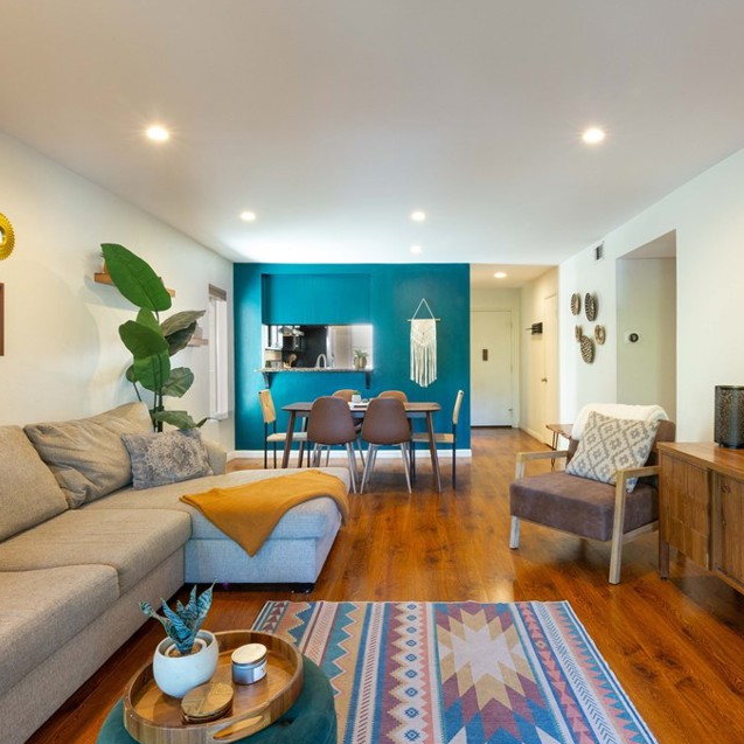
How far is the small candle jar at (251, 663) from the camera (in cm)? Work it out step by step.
Edges: (249, 643), (249, 685)
Physical span ≈ 11.3 cm
Apparent span = 685 - 643 = 42 px
Focal length ≈ 500 px
Distance from the camera = focal length × physical span / apparent span = 500 × 11.3 / 42 = 134.5 cm
